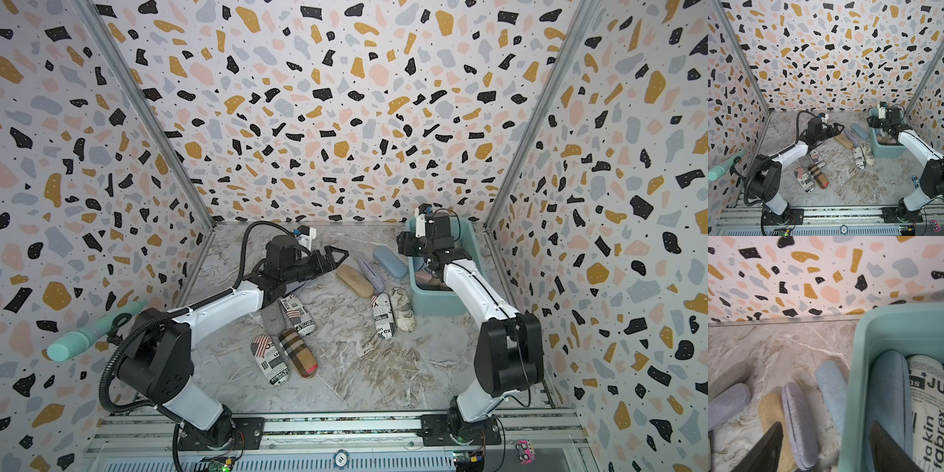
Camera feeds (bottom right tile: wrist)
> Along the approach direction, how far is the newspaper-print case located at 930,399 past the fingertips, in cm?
about 6.9 centimetres
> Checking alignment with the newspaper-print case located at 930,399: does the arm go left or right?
right
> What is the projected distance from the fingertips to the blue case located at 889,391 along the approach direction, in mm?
about 71 millimetres
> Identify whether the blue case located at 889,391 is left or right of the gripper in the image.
right
